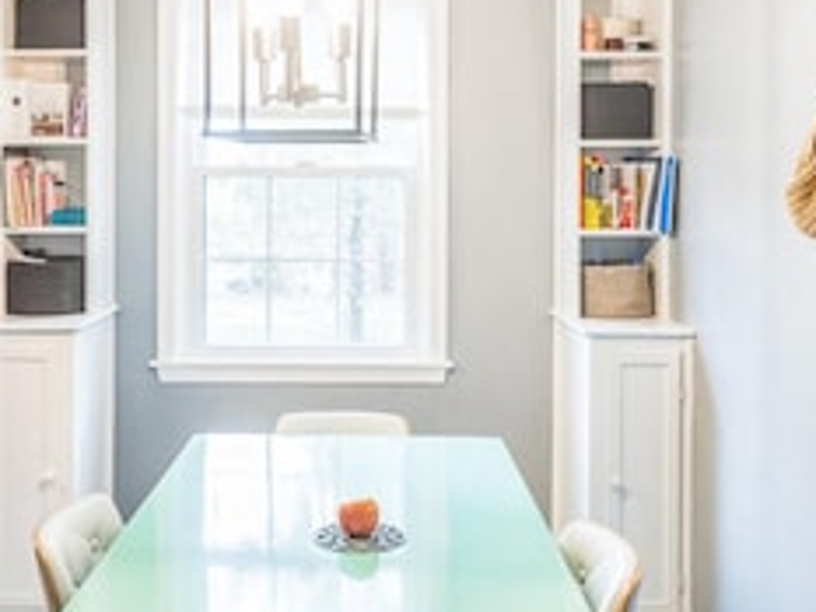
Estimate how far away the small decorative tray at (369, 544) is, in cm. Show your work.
Opposite edges: (313, 538), (406, 538)
True span: about 17.6 cm
Span in pixels = 406 - 313 = 93 px
Focal length: about 1070 px
Depth = focal length * true span / span in pixels = 1070 * 17.6 / 93 = 202.5 cm
